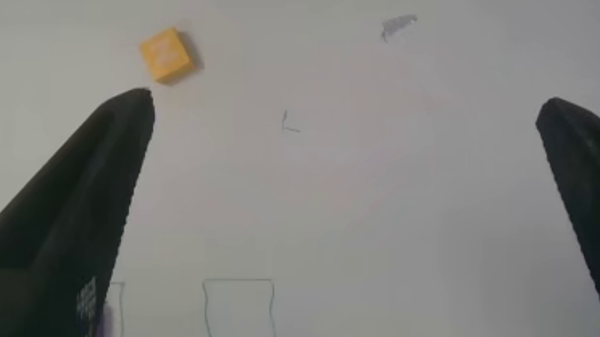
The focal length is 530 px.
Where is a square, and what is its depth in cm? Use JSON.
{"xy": [237, 297], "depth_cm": 37.0}
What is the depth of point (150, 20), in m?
0.389
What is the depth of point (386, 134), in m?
0.372
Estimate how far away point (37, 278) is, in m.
0.078
